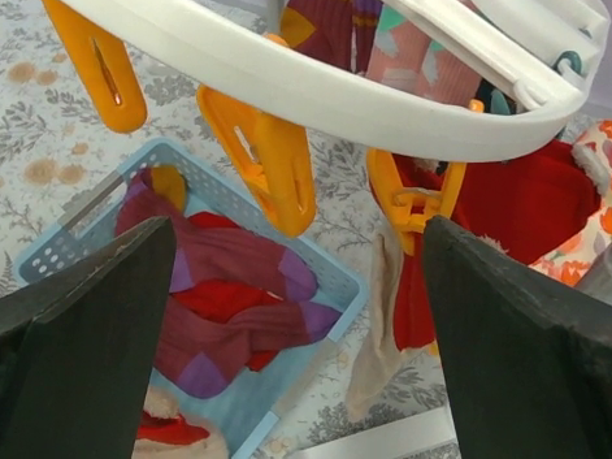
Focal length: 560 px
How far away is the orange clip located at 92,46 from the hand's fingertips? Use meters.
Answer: 0.078 meters.
